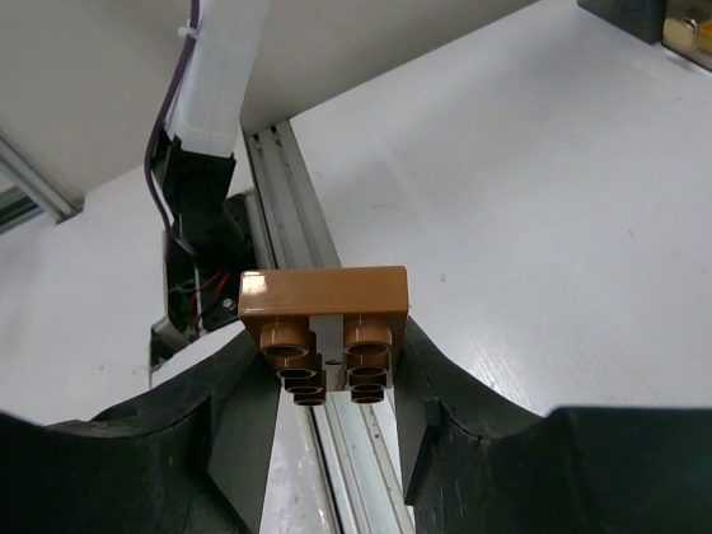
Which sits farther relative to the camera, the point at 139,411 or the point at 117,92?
the point at 117,92

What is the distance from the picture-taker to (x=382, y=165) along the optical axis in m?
0.583

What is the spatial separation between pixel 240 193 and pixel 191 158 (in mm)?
188

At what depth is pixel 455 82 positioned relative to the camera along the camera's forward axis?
641mm

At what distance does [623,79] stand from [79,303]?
26.91 inches

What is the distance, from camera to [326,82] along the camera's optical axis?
752 mm

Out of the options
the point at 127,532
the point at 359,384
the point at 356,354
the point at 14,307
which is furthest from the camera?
the point at 14,307

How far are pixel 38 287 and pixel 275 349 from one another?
693mm

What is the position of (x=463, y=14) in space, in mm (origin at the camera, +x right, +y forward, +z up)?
(161, 739, 380)

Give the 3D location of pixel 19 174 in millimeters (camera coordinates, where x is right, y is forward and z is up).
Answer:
(-477, 699, 131)

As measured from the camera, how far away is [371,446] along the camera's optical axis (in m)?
0.382

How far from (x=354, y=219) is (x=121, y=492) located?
49.4 cm

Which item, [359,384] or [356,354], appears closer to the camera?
[356,354]

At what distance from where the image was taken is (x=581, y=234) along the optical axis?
1.408 ft

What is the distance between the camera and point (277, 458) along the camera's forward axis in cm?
38.8

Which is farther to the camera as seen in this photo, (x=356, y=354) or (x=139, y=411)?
(x=356, y=354)

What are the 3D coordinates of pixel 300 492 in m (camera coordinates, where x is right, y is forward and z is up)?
(-0.040, 0.365, -0.165)

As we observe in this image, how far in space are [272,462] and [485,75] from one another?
0.516m

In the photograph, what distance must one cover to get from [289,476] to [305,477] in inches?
0.54

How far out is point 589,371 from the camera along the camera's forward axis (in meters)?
0.355

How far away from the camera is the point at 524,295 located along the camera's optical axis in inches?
16.19

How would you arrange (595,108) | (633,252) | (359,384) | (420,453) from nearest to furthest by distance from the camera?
(420,453), (359,384), (633,252), (595,108)

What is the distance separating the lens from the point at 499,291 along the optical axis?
0.422 m
